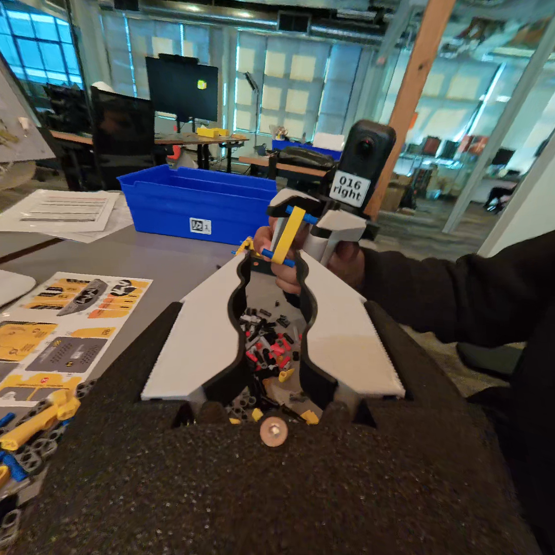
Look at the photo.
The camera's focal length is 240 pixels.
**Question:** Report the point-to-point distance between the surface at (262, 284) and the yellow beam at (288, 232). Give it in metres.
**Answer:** 0.24 meters.

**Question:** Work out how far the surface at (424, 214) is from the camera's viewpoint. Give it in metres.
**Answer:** 4.40 meters.

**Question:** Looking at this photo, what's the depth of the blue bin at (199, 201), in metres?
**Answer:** 0.44 meters.

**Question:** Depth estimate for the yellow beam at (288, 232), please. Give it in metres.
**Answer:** 0.16 meters.

